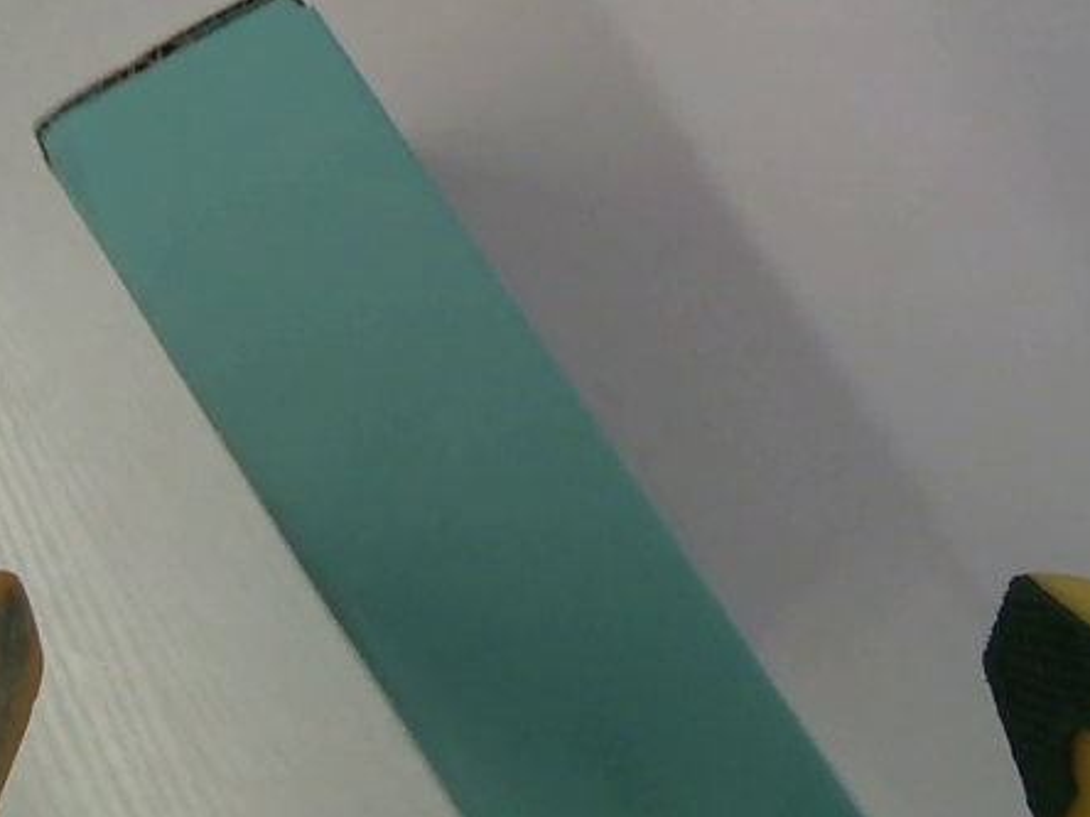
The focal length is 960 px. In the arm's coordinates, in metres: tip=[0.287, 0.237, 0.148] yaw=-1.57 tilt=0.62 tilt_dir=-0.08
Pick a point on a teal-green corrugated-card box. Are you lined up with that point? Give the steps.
Teal-green corrugated-card box: pixel (590, 710)
Going straight down, the gripper lands at: (504, 592)
Offset right in the picture ≈ 0.011 m
Offset up in the picture ≈ -0.014 m
Picture right, in the arm's axes = (cos(yaw), sin(yaw)) = (cos(-1.57), sin(-1.57)) = (0.001, -1.000)
Picture up, in the arm's axes = (-sin(yaw), cos(yaw)) = (1.000, 0.001)
Move = offset right × picture right + offset up × picture up = 0.011 × (0.001, -1.000) + (-0.014) × (1.000, 0.001) = (-0.014, -0.011) m
Goal = tip + move = (0.287, 0.237) + (-0.014, -0.011) = (0.273, 0.226) m
Distance to move = √((-0.014)² + (-0.011)²) = 0.018 m
Lined up (within 0.02 m)? 0.018 < 0.02, so yes
